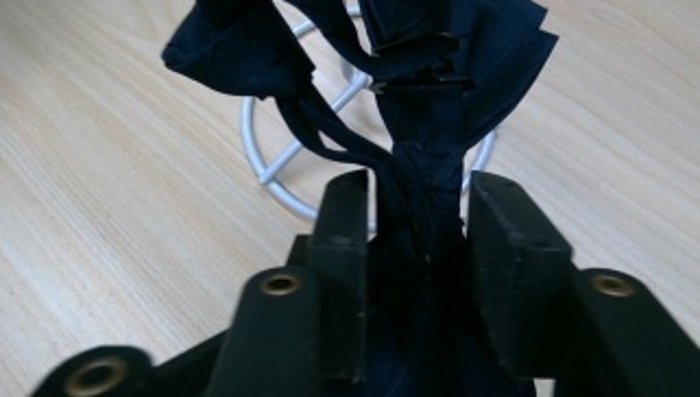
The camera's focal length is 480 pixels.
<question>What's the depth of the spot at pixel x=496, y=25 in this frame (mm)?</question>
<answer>97</answer>
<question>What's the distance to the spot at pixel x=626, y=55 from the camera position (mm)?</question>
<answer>261</answer>
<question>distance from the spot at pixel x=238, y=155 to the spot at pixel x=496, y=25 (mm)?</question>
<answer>182</answer>
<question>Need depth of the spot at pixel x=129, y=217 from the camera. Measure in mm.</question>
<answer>246</answer>
